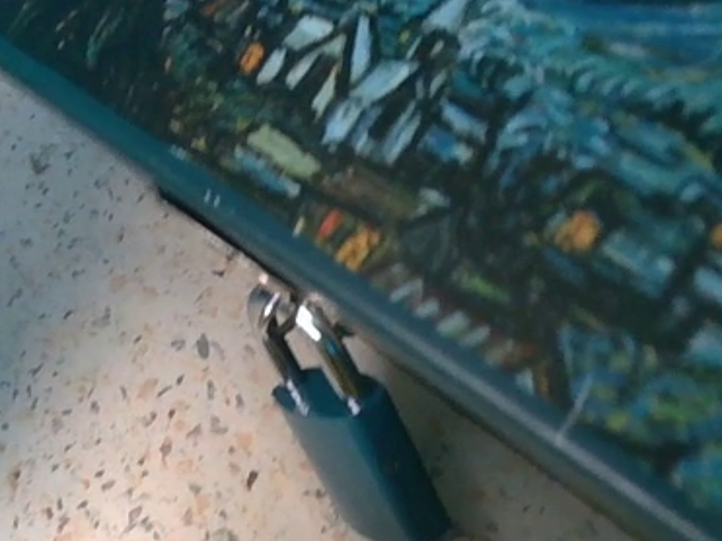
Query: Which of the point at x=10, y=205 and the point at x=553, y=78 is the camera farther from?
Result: the point at x=10, y=205
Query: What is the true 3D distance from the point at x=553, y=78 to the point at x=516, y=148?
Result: 0.7 cm
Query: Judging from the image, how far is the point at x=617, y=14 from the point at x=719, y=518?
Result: 3.9 cm
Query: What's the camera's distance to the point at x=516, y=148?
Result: 6.3 cm
